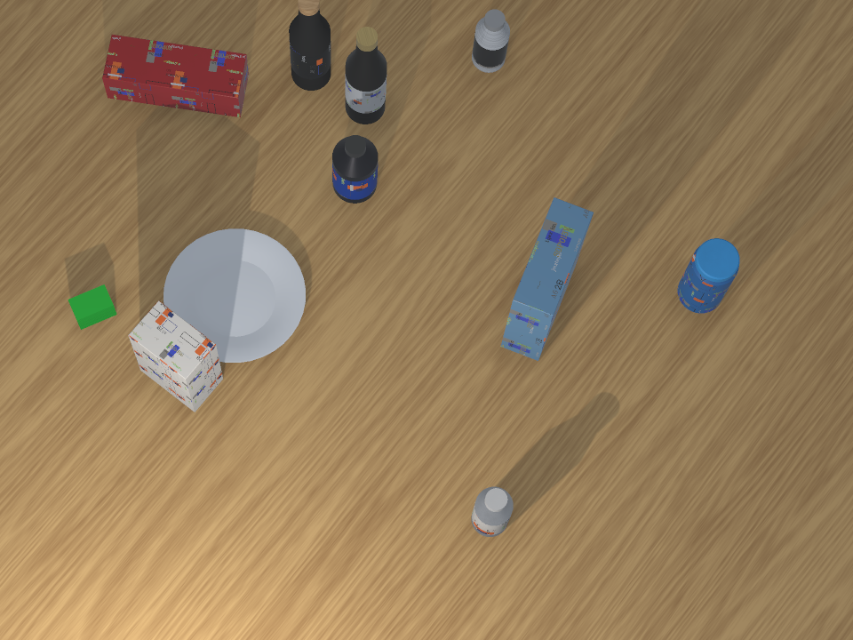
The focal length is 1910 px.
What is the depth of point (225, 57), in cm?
280.5
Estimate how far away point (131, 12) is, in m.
2.899
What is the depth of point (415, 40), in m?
2.904
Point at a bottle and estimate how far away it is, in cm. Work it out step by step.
Pixel: (310, 47)
Endpoints: (290, 45), (330, 44)
Apparent size = sqrt((330 - 290)**2 + (45 - 44)**2) = 40 px
Physical size ~ 5.8 cm
Distance = focal length * physical size / apparent size = 1910 * 5.8 / 40 = 276.9 cm
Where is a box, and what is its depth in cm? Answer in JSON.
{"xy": [176, 356], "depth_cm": 255.8}
